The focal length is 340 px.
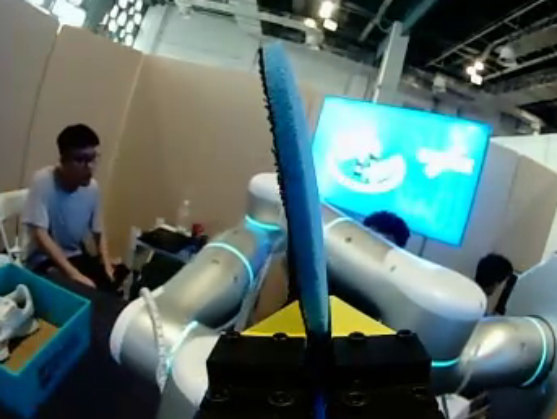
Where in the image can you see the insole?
(294, 177)

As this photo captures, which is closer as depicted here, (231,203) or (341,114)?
(341,114)

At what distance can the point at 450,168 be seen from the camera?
5.121ft

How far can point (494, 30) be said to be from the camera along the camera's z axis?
4.590 meters

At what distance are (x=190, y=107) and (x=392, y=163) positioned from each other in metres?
1.550

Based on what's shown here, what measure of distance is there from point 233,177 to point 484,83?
700.7 centimetres

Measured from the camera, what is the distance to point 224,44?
6.993 meters

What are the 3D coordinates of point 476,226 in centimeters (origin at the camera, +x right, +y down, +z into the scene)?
(134.4, 15.0, 207.7)

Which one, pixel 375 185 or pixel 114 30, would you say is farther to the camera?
pixel 114 30

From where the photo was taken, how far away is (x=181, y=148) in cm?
250.2

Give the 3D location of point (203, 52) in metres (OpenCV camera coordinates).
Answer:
(-1.760, -3.437, 7.011)

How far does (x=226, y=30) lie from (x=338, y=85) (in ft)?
9.421

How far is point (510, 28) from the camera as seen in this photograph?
170.30 inches

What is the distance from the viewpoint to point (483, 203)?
2.055m

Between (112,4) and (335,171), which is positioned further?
(112,4)

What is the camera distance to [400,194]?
5.766 feet

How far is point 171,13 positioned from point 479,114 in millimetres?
7705

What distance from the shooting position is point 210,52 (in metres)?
7.013
